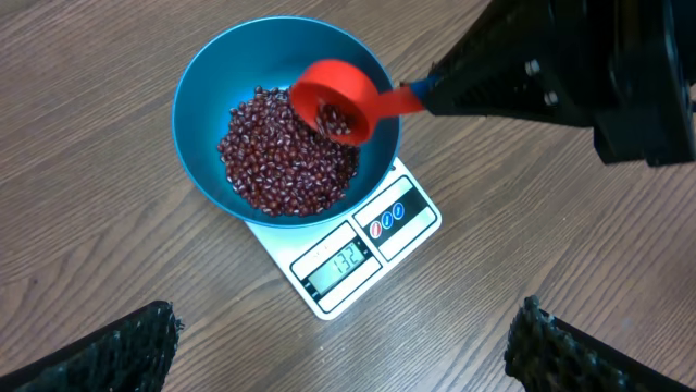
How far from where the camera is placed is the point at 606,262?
14.78 inches

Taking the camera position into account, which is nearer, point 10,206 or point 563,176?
point 10,206

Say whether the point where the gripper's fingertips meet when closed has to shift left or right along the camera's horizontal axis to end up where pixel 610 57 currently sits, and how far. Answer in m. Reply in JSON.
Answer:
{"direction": "right", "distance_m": 0.081}

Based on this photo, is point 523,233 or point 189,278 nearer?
point 189,278

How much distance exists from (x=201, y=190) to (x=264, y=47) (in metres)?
0.14

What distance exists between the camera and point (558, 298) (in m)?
0.36

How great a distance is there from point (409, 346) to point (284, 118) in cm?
23.9

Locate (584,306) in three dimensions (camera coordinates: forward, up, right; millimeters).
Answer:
(362, -113, 243)

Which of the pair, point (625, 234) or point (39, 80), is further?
point (625, 234)

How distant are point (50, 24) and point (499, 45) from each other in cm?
44.5

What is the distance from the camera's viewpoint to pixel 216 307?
1.040ft

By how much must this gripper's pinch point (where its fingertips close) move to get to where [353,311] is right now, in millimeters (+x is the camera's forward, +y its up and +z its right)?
(235, -74, 5)

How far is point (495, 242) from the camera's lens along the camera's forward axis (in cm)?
36.4

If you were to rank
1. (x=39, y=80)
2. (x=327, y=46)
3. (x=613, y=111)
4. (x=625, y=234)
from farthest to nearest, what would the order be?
(x=625, y=234) > (x=39, y=80) > (x=327, y=46) > (x=613, y=111)

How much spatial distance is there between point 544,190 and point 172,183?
1.267 ft

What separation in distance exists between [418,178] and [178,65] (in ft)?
0.91

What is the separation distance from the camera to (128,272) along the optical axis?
0.32 meters

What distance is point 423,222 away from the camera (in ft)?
1.12

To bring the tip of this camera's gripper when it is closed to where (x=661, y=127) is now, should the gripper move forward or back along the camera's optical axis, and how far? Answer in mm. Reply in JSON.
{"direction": "forward", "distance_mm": 21}

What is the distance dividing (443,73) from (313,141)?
0.15m

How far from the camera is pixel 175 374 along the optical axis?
0.987 feet

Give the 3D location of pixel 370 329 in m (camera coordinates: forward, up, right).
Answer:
(0.329, -0.123, 0.019)

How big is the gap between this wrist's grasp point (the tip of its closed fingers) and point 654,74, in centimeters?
11.4

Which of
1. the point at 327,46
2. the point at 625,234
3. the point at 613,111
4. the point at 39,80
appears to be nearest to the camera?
the point at 613,111

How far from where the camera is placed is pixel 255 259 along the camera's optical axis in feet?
1.08

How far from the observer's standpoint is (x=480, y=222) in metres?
0.37

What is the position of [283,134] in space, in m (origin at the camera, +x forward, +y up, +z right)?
(0.303, 0.054, -0.057)
